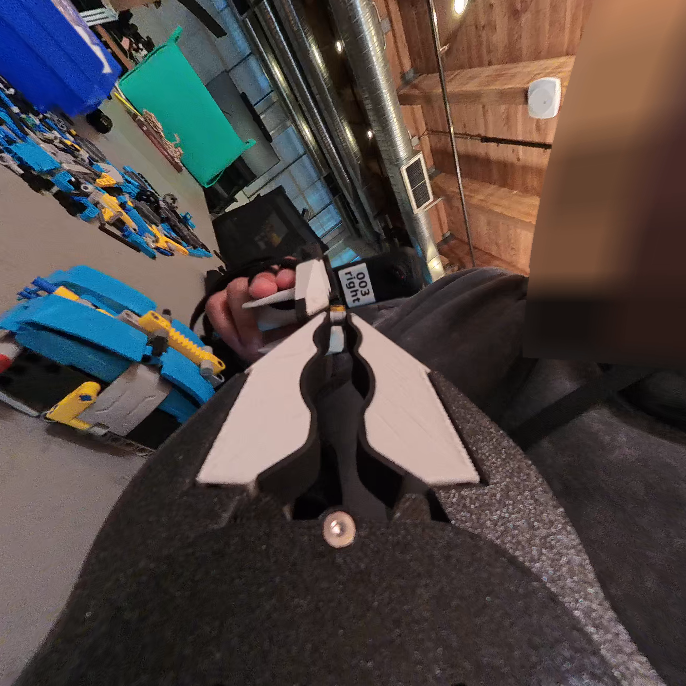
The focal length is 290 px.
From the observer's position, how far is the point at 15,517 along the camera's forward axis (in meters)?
0.11

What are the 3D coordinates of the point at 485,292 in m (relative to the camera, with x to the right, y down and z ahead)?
(0.164, -0.059, 0.331)

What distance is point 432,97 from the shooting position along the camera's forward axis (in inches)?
126.43

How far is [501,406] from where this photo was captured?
0.26 meters

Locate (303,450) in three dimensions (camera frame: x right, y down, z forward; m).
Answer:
(-0.010, 0.026, 0.069)

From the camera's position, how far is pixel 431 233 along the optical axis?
439.4 centimetres

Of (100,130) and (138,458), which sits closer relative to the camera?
(138,458)

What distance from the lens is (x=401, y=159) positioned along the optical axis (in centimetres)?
365.0

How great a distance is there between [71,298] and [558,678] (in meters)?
0.20

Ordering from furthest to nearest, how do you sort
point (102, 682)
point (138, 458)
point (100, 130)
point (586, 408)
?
point (100, 130) → point (586, 408) → point (138, 458) → point (102, 682)

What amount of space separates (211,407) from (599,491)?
0.24 meters

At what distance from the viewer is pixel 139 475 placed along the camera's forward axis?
65 millimetres

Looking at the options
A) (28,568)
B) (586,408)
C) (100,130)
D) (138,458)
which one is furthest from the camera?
(100,130)

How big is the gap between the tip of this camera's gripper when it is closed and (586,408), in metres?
0.20

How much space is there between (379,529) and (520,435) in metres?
0.23

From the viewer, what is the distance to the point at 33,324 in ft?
0.39

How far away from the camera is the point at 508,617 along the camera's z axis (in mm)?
42

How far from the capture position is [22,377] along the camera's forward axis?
126mm

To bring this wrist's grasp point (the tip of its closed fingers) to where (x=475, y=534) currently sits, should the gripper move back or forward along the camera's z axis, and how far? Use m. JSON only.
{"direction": "back", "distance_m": 0.099}

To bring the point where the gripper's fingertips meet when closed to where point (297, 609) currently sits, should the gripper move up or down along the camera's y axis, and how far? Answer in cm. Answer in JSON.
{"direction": "down", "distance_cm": 5.4}

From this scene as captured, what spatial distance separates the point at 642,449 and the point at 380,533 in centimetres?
23.9

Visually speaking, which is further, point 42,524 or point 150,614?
point 42,524

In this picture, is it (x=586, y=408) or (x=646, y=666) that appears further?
(x=586, y=408)

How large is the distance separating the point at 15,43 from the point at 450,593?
58.2 centimetres

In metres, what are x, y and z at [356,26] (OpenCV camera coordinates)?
(0.134, -3.076, 2.798)

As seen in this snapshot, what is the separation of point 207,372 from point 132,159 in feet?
2.16

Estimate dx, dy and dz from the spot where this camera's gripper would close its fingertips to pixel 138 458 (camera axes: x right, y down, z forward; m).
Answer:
(-0.122, 0.083, 0.019)
